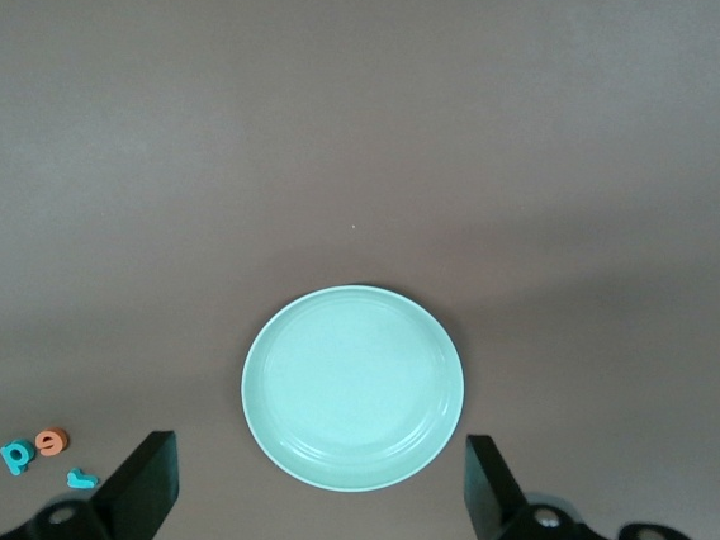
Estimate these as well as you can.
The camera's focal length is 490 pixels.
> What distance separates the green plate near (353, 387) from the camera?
458 millimeters.
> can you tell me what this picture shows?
a mint green plate sits on a plain grey-brown surface between two dark gripper fingers, with a few small colourful letters off to the left.
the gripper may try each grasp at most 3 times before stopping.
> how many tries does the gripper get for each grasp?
it gets at most 3 tries per grasp.
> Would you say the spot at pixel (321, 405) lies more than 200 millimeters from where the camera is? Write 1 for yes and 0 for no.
1
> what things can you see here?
there's a mint green plate, an orange letter, a couple of teal letter shapes and two black gripper fingers.
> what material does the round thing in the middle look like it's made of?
it looks like it's made of plastic.
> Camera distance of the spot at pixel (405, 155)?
416 millimeters.
